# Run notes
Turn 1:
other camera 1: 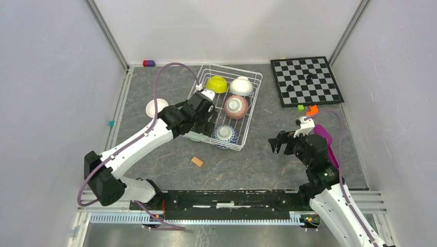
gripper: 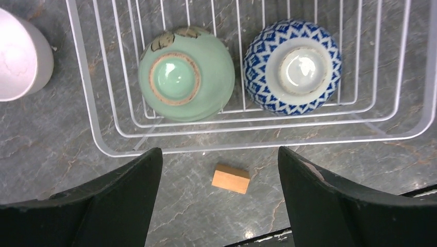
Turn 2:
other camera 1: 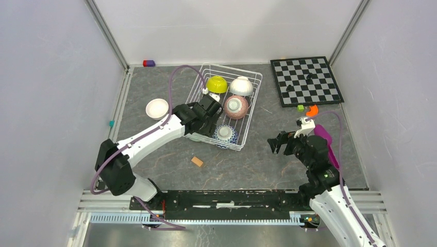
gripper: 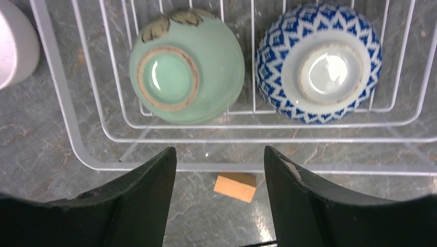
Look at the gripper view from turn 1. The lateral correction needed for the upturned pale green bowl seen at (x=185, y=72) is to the left.
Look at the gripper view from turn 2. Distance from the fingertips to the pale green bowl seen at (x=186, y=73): 7.0 centimetres.
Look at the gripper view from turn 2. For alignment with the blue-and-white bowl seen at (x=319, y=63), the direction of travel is right.
